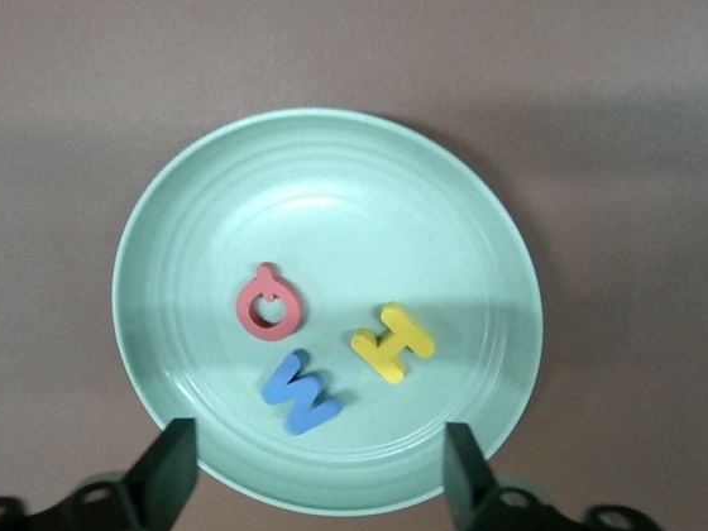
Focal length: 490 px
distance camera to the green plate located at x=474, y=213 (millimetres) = 209
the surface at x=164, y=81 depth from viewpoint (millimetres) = 229
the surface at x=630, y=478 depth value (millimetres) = 253
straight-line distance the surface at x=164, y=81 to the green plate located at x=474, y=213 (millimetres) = 156
